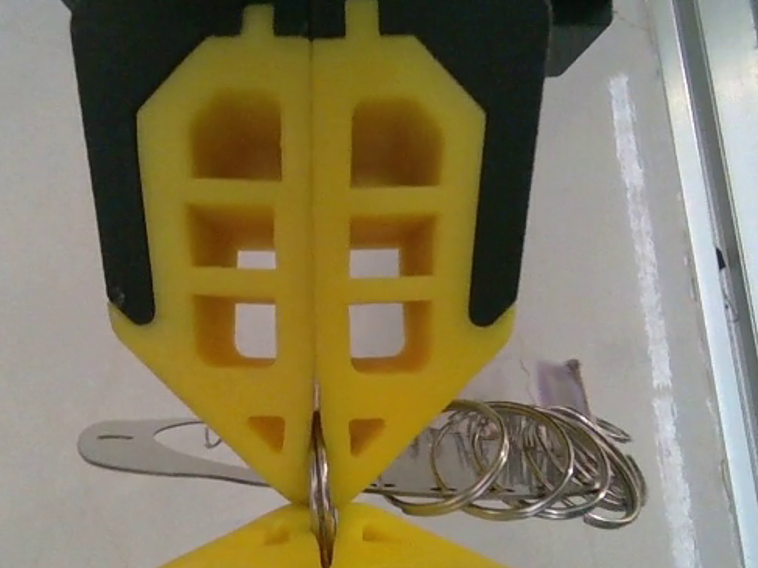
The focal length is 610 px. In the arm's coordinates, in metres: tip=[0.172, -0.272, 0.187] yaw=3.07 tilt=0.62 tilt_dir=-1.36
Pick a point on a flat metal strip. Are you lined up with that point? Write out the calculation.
Flat metal strip: at (157, 452)
Spot straight below the gripper: (410, 448)
Error right in the picture ≈ -0.114 m
Error up in the picture ≈ -0.002 m
Picture right, in the arm's axes = (cos(yaw), sin(yaw)) = (cos(3.07), sin(3.07)) = (-0.997, 0.072)
Picture up, in the arm's axes = (-sin(yaw), cos(yaw)) = (-0.072, -0.997)
Move = error right · picture right + error up · picture up = -0.114 · (-0.997, 0.072) + (-0.002) · (-0.072, -0.997) = (0.114, -0.006) m
Target = tip + move = (0.172, -0.272) + (0.114, -0.006) = (0.286, -0.278) m
Distance to move = √(0.114² + (-0.006)²) = 0.114 m
Lined up (within 0.02 m)? 0.114 ≥ 0.02, so no
